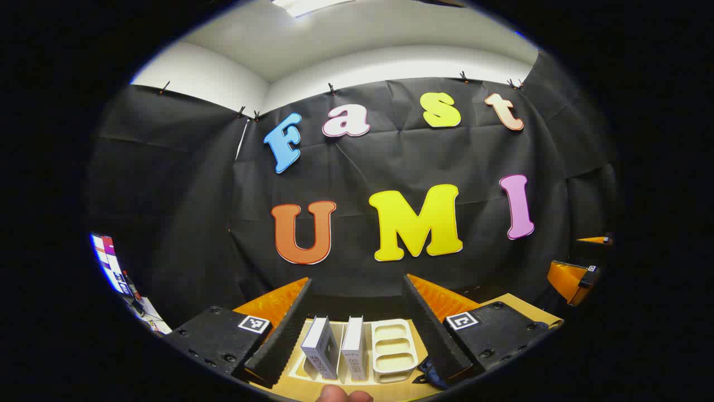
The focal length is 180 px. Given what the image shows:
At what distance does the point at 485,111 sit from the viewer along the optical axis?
546mm

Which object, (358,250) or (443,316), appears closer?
(443,316)

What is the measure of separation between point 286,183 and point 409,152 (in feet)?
1.667

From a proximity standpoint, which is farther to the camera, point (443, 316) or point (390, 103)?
point (390, 103)

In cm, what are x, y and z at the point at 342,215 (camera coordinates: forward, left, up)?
(63.9, 5.0, -5.1)

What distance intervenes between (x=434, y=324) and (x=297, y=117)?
36.29 inches

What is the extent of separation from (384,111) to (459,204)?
0.531 metres

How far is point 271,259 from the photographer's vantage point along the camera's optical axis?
0.657m

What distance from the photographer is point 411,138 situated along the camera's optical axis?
2.049 feet

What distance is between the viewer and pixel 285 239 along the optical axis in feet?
2.155

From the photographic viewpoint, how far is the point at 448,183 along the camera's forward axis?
590 millimetres

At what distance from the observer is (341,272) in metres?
0.617

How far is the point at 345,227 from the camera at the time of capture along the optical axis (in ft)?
2.072

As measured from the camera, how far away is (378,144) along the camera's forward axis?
644 millimetres

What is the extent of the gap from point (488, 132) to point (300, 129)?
853mm

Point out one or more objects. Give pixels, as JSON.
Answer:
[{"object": "bookshelf", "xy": [392, 345]}]

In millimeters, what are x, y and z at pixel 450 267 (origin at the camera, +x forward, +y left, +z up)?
(573, -363, -284)
